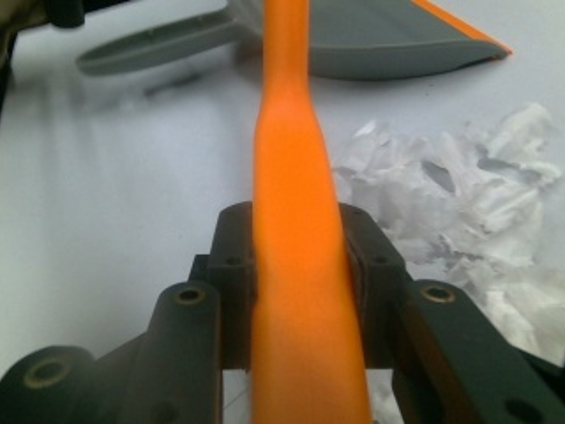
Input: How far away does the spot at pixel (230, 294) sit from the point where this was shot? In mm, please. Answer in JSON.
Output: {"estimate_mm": 76}
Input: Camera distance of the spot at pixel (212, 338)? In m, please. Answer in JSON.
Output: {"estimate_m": 0.058}
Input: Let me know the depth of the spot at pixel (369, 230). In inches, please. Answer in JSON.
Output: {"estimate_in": 3.6}
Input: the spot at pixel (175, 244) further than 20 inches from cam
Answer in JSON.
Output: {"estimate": false}
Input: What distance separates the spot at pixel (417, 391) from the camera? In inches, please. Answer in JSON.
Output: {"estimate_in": 2.6}
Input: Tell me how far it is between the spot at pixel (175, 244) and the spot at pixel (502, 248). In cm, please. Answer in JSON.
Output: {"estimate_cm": 14.0}
